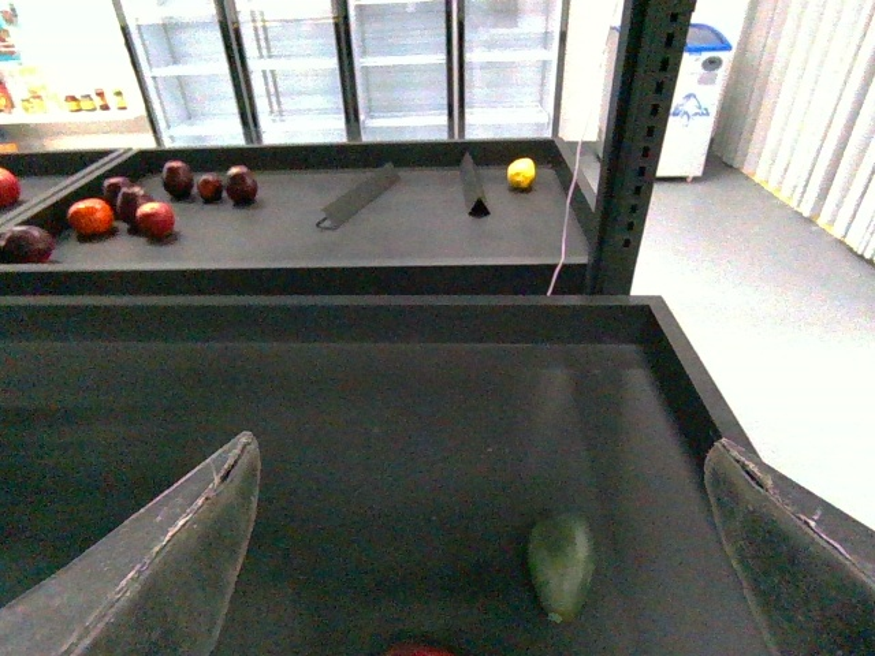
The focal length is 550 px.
The dark green avocado @ (561,565) sits 418 mm from the gripper's fingertips.
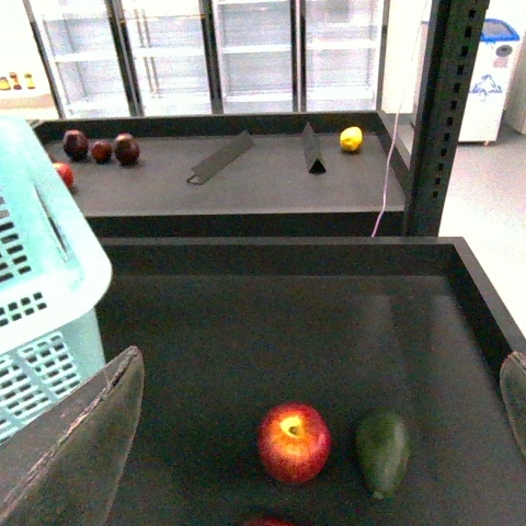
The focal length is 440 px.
The apple @ (294,442) sits 389 mm from the gripper's fingertips.
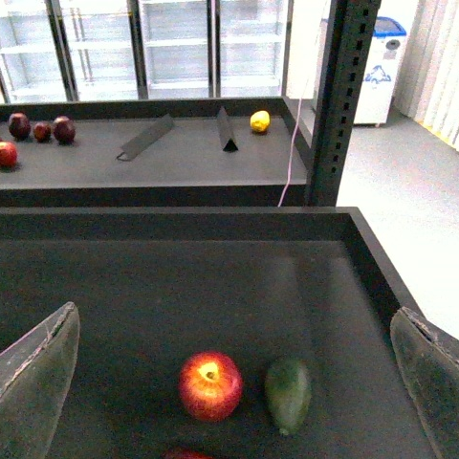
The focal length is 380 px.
The avocado @ (289,394) sits 418 mm from the gripper's fingertips.
